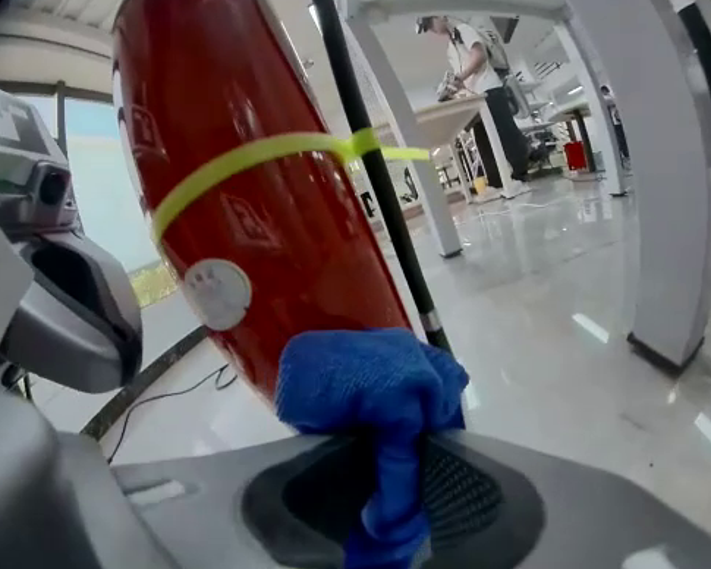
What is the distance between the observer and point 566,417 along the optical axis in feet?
0.279

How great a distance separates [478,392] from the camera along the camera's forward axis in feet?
0.477

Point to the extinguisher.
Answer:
(266,220)

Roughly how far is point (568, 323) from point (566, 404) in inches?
3.97

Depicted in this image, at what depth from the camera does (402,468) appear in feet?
0.255

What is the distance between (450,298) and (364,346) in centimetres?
26.9

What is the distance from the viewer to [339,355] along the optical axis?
94mm

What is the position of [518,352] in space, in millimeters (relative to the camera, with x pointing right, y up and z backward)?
(146, -59, -159)

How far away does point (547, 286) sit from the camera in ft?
0.741

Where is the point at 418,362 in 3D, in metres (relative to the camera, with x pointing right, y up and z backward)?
(0.026, -0.033, -0.087)

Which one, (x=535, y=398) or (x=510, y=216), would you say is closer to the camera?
(x=535, y=398)

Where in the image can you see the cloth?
(368, 382)

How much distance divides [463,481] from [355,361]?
2.51 inches

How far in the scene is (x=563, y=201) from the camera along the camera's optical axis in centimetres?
64.5

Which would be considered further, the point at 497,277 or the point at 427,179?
the point at 427,179

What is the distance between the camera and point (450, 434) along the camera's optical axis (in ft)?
0.248

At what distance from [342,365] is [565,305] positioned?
0.250 metres

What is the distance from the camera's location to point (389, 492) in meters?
0.076

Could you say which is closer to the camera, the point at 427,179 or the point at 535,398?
the point at 535,398
